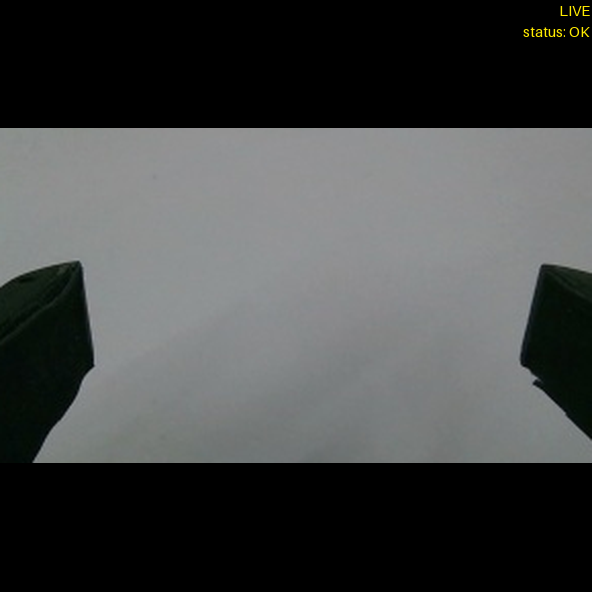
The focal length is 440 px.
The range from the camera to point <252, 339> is 15.8 cm.
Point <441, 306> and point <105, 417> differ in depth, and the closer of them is point <105, 417>.
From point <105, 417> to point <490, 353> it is 12.9 cm.
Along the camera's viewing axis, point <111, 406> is 14.2 cm out.
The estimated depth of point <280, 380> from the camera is 14.8 cm.
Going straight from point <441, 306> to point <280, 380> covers 6.6 cm.
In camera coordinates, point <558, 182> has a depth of 21.2 cm.
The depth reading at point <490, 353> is 15.4 cm.
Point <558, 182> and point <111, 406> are 21.7 cm apart.
